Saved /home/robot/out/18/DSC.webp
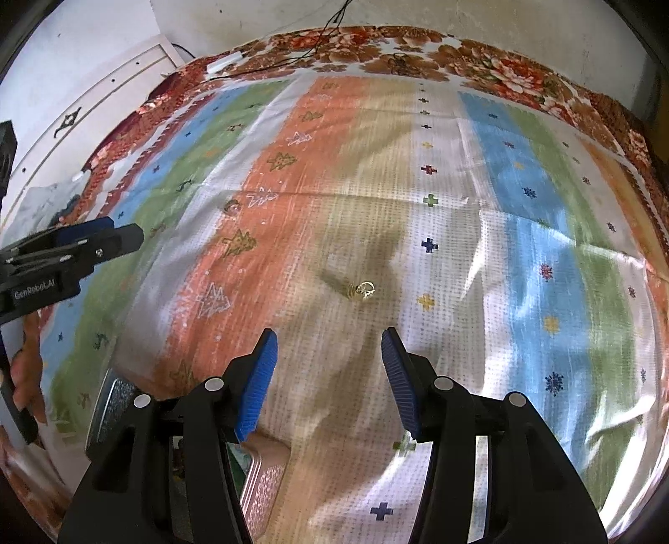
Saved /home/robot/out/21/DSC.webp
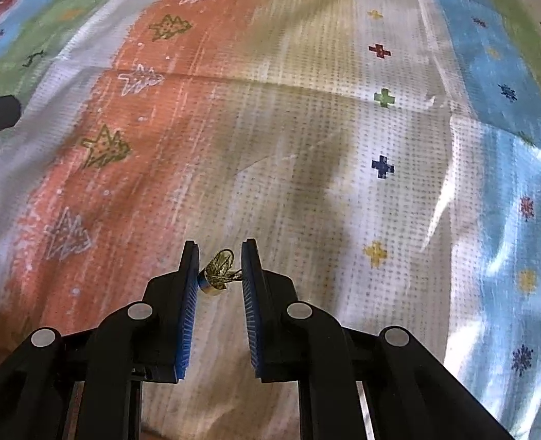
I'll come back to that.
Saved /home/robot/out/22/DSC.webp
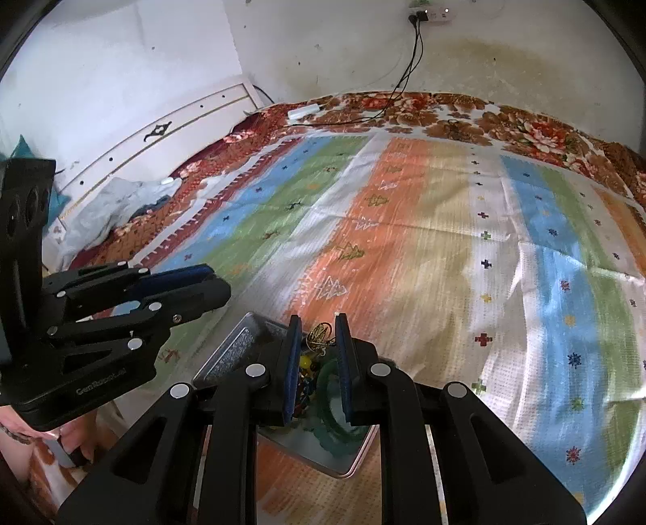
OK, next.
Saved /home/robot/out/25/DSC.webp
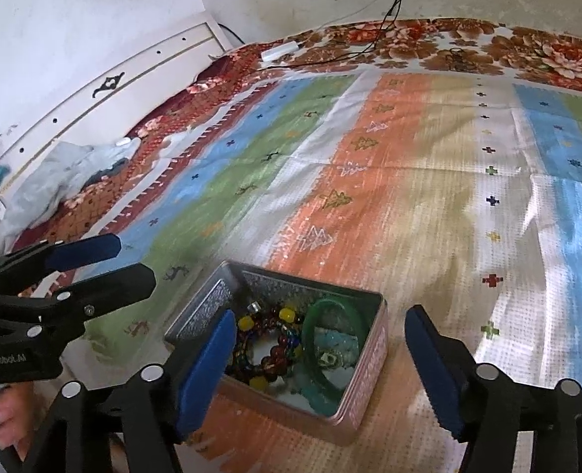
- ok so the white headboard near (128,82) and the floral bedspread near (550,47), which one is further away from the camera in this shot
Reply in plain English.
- The white headboard is the more distant one.
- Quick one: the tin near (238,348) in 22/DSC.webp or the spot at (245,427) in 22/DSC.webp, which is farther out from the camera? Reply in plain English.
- It's the tin near (238,348) in 22/DSC.webp.
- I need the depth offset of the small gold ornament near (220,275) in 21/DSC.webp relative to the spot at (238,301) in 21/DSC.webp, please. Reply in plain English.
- Close to -5.1 centimetres.
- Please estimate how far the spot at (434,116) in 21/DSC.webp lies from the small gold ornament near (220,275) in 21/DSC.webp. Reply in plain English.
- It's about 19.5 centimetres.
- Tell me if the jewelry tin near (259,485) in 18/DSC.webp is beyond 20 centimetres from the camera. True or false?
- False.
